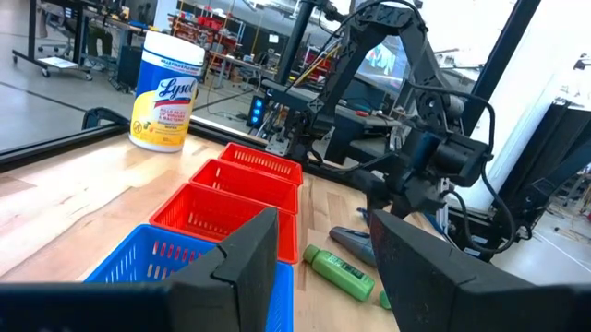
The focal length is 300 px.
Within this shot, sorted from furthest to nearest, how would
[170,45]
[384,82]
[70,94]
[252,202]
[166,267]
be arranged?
[70,94], [384,82], [170,45], [252,202], [166,267]

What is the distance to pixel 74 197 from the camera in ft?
1.429

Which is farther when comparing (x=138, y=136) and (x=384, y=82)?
(x=384, y=82)

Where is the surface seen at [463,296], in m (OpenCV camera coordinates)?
(0.032, 0.024, 0.057)

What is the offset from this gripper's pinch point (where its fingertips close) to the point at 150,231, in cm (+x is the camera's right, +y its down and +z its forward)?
(-16.6, 4.7, 20.5)

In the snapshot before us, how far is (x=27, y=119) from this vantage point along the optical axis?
2566mm

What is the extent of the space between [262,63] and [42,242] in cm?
480.9

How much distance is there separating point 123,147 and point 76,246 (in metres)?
0.349

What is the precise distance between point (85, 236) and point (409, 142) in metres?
0.492

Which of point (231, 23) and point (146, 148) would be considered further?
point (231, 23)

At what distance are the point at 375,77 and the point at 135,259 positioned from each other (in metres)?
1.886

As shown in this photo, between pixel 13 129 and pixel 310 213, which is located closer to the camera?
pixel 310 213

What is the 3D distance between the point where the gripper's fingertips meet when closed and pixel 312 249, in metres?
0.393

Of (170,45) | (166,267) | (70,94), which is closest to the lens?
(166,267)

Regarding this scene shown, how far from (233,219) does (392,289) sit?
399mm

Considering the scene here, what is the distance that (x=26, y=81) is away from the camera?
3313 millimetres

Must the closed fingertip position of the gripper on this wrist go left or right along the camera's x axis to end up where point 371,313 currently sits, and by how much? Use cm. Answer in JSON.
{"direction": "right", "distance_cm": 9.5}

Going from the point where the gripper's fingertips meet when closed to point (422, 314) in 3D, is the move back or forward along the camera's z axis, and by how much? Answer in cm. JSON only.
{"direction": "back", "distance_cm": 3.8}

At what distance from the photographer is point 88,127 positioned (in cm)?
72.3

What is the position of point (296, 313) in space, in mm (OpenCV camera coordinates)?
(-1, 185, 381)

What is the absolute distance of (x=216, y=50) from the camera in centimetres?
473.1

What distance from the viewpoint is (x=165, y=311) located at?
1.39 inches

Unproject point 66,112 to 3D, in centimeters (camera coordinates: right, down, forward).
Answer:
(-231.4, -56.7, 295.0)

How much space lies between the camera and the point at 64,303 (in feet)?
0.115

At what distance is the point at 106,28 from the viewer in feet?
13.846

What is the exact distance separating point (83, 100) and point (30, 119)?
0.862 m

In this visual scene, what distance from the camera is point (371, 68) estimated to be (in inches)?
74.94
